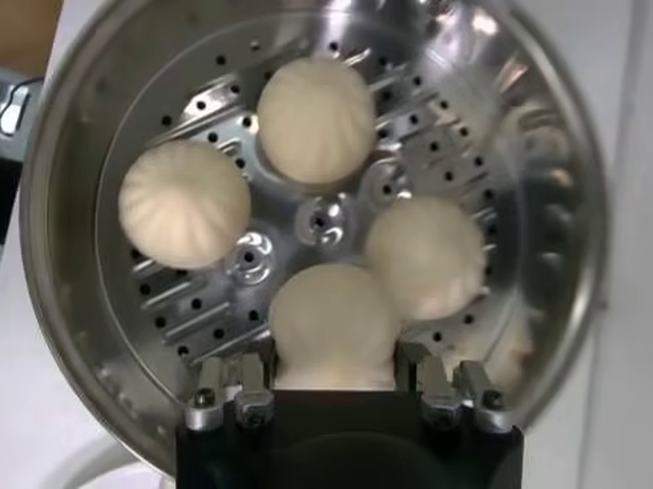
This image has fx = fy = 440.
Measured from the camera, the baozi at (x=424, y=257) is 0.25 m away.
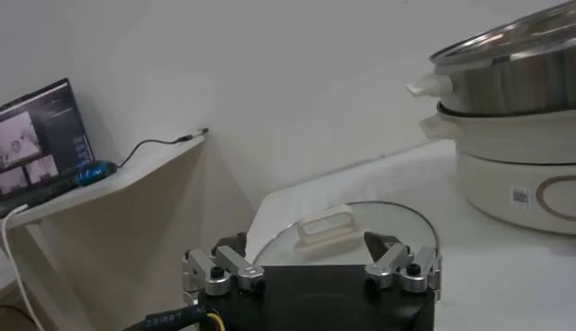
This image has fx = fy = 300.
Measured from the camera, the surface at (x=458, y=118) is 0.35 m away.
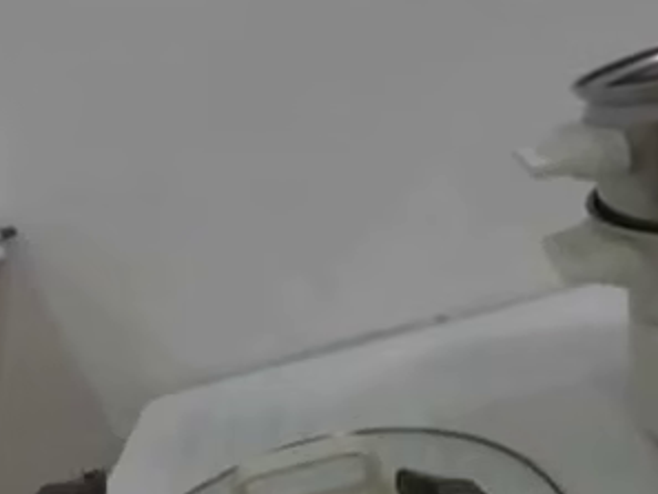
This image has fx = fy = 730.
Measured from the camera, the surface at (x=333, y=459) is 0.41 m away.
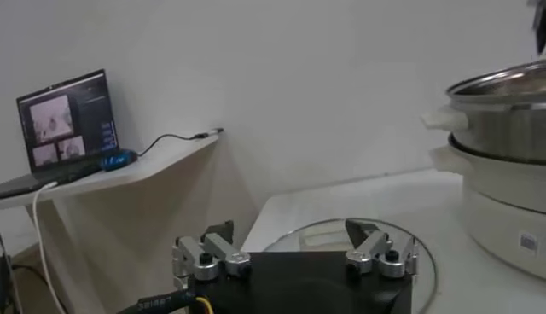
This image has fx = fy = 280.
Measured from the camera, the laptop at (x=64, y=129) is 0.85 m away.
